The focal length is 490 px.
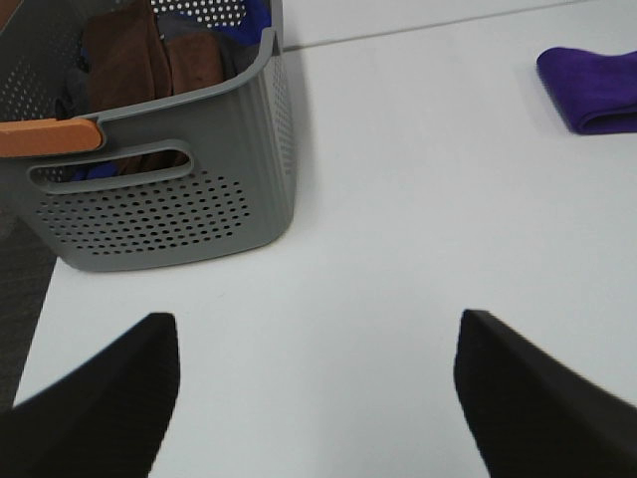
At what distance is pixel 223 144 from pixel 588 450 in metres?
0.328

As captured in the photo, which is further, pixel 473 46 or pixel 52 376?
pixel 473 46

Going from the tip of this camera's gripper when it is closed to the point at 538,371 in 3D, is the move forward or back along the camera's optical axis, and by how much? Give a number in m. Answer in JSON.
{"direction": "back", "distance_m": 0.032}

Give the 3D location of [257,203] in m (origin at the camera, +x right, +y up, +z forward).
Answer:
(-0.052, 0.012, 0.427)

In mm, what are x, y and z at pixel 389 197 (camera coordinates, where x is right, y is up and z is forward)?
(74, 20, 499)

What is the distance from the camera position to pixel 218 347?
415 millimetres

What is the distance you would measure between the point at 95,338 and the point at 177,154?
0.185 m

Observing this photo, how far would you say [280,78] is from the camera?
444mm

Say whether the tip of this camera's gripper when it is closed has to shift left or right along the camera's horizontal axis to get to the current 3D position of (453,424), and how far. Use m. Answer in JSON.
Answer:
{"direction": "right", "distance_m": 0.098}

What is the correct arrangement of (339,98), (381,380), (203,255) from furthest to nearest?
(339,98) > (203,255) > (381,380)

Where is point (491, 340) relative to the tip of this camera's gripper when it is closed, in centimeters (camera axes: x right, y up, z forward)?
(3.6, 0.7, -2.0)

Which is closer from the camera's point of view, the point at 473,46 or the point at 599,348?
the point at 599,348

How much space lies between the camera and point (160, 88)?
1.489 feet

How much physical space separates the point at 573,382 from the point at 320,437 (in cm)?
30.5

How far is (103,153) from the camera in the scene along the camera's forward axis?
356mm

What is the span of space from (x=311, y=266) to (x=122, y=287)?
0.588ft

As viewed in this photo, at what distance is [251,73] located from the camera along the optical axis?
0.334 m

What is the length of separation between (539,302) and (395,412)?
0.153 m

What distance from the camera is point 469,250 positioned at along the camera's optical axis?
0.448 metres

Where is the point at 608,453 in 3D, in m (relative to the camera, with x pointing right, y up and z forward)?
(0.038, -0.031, 0.064)

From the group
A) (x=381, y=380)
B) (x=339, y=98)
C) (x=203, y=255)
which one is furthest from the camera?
(x=339, y=98)

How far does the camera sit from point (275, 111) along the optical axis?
40.2cm

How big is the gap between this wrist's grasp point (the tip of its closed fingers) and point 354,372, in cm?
28.2

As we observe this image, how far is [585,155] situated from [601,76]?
12.9 cm

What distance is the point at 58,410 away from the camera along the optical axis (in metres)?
0.076

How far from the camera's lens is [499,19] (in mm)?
687

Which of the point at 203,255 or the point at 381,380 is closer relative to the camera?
the point at 381,380
